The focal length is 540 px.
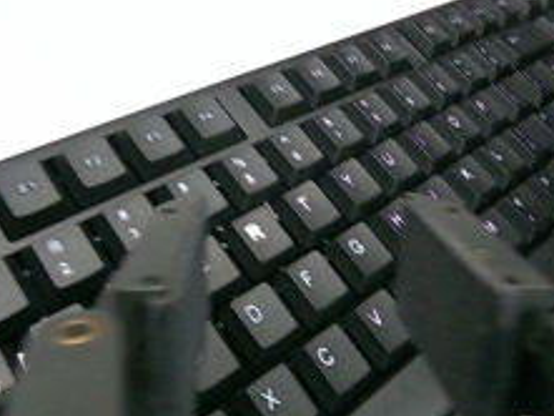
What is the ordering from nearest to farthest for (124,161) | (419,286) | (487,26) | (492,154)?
(419,286) → (124,161) → (492,154) → (487,26)

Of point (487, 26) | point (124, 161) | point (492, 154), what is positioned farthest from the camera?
point (487, 26)

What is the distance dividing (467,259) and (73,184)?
10.4 cm

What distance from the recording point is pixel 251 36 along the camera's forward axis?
0.229 m

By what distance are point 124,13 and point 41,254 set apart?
0.124 m

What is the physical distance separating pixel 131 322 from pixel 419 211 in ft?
0.164

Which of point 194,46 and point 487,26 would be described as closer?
point 194,46

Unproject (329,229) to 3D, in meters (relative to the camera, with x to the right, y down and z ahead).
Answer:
(0.015, 0.006, 0.159)

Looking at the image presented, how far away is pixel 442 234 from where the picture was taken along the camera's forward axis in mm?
85

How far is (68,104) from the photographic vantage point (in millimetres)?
182

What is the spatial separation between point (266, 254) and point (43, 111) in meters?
0.092

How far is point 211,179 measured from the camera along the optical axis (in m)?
0.159

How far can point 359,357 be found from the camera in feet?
0.458

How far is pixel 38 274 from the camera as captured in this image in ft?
0.417

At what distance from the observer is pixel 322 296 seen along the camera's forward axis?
5.69 inches

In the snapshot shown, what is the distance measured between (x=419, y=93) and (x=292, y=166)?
6.8cm

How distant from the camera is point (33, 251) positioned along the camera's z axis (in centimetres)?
12.8

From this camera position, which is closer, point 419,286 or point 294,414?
point 419,286

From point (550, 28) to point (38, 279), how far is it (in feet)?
0.819

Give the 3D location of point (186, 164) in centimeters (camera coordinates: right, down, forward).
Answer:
(-2.6, -1.3, 15.8)

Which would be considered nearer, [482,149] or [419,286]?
[419,286]

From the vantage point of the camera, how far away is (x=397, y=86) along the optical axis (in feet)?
0.658

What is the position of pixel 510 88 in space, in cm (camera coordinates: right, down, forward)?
(9.4, -4.8, 22.1)
